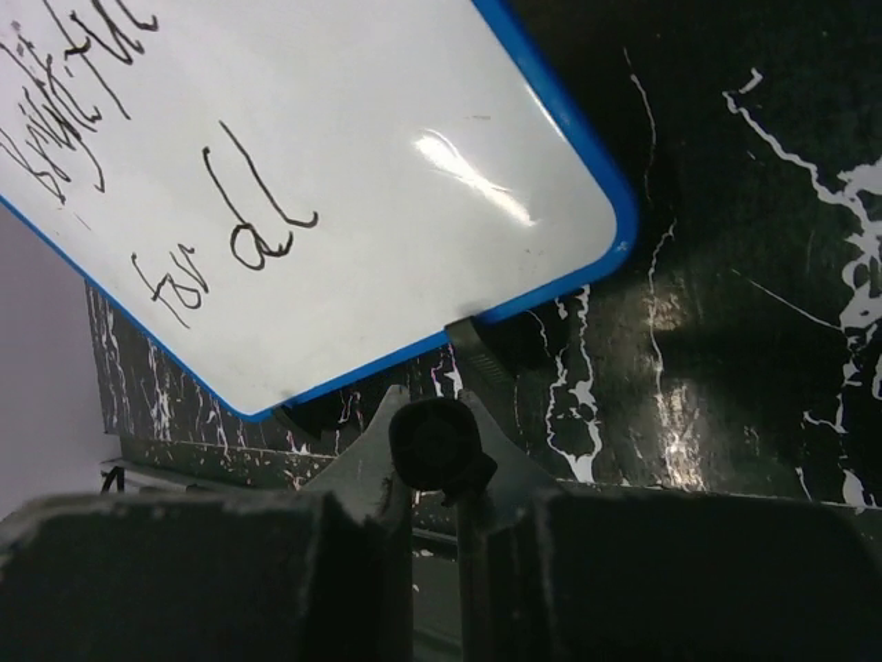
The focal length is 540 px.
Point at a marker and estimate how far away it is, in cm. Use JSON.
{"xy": [438, 442], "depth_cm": 9.0}
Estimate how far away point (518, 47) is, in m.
0.129
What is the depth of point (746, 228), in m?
0.157
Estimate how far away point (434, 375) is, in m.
0.257
